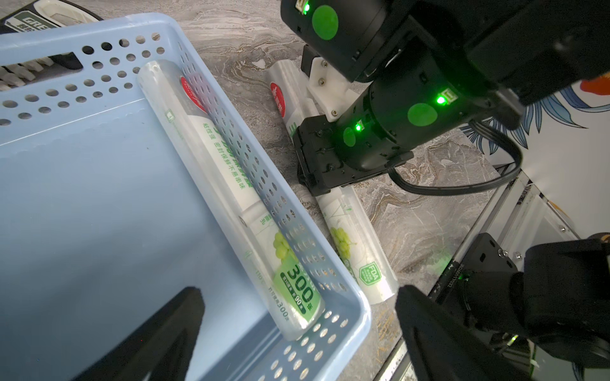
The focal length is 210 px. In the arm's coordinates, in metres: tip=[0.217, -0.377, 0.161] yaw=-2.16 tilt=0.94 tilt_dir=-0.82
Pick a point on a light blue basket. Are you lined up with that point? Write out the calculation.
Light blue basket: pixel (360, 310)
Spot straight below the gripper: (264, 293)
Offset right in the picture ~ 0.071 m
Offset up in the picture ~ -0.010 m
Picture right, in the arm's axes = (cos(yaw), sin(yaw)) = (cos(-2.16), sin(-2.16)) = (-0.556, -0.831)
Picture up, in the arm's axes = (-sin(yaw), cos(yaw)) = (0.831, -0.556)
Move = offset right * picture right + offset up * picture up = 0.071 * (-0.556, -0.831) + (-0.010) * (0.831, -0.556) = (-0.048, -0.053) m
New position = tip + move = (0.217, -0.377) + (-0.048, -0.053) = (0.169, -0.430) m
Length of the move = sqrt((-0.048)**2 + (-0.053)**2) = 0.072 m
Lined up (within 0.02 m)? 0.072 >= 0.02, so no
